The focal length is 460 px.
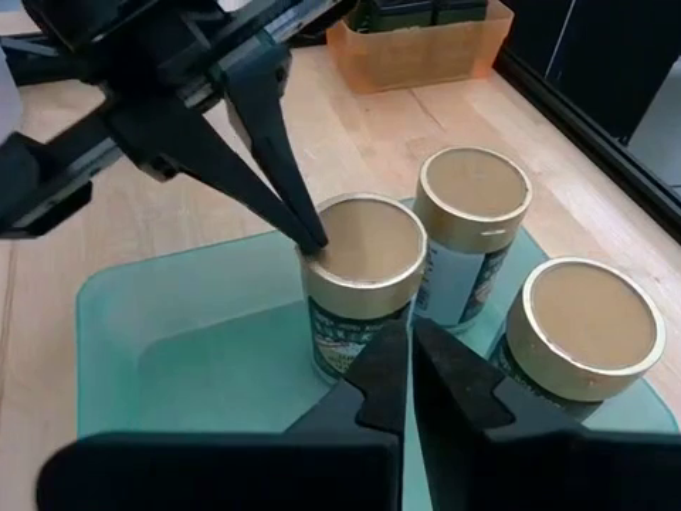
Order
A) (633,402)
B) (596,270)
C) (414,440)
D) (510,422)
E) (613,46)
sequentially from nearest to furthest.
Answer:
(510,422)
(596,270)
(633,402)
(414,440)
(613,46)

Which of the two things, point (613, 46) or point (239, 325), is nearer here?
point (239, 325)

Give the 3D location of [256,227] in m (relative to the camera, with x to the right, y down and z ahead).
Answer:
(-0.066, -0.022, 0.364)

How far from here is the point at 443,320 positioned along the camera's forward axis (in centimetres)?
28.7

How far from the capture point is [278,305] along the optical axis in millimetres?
318

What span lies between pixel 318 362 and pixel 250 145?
13.8cm

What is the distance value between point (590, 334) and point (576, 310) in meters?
0.012

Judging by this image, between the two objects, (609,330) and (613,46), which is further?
(613,46)

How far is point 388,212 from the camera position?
216 millimetres

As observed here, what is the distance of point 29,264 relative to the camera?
0.339m

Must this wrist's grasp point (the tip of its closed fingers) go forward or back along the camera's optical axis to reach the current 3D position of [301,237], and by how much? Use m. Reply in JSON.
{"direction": "forward", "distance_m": 0.085}

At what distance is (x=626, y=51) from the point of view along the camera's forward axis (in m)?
1.414

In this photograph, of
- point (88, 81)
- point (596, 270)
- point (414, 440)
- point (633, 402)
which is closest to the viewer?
point (88, 81)

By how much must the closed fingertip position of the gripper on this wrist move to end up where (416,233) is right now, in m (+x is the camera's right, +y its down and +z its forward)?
(0.018, -0.029, 0.099)

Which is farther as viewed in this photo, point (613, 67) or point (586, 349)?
point (613, 67)

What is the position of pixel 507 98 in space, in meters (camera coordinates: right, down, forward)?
(0.181, -0.170, 0.489)

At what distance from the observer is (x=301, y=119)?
0.458 m

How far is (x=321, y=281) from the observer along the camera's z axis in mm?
198

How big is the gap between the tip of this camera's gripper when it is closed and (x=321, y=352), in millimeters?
154

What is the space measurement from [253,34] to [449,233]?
0.412ft

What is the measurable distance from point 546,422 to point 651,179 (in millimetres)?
414

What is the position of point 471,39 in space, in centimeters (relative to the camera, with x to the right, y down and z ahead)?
(13.7, -22.5, 47.2)

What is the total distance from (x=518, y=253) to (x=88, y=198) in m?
0.271

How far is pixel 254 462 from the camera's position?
36 millimetres

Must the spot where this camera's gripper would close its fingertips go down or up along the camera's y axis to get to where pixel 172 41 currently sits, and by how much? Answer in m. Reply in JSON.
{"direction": "up", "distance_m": 0.093}

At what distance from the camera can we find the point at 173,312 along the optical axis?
0.944ft

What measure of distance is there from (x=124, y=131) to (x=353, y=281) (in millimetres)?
102
